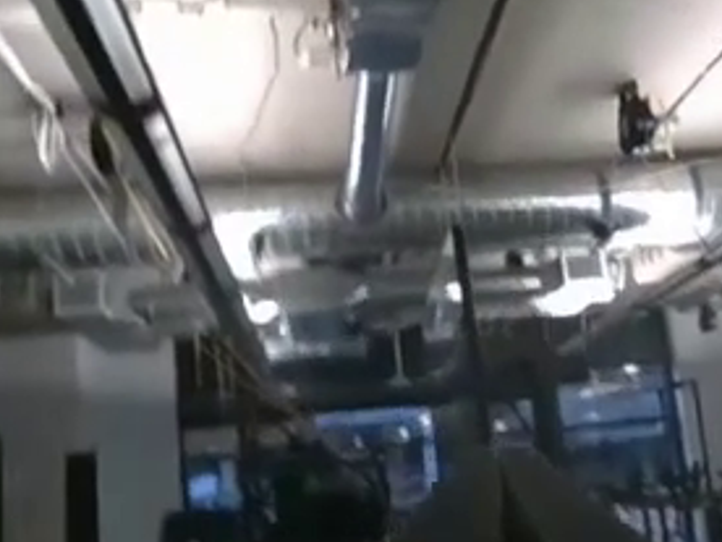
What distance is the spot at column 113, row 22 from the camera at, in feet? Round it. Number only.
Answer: 8
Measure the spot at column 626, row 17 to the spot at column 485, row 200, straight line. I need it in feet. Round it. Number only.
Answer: 5
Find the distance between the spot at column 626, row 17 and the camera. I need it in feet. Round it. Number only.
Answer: 11
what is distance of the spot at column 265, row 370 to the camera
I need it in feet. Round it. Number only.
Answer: 17
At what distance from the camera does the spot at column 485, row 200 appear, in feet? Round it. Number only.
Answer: 16
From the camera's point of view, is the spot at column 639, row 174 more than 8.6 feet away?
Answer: Yes
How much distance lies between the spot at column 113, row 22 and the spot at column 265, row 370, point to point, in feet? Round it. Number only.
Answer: 10
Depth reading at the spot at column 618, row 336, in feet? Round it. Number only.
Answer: 17
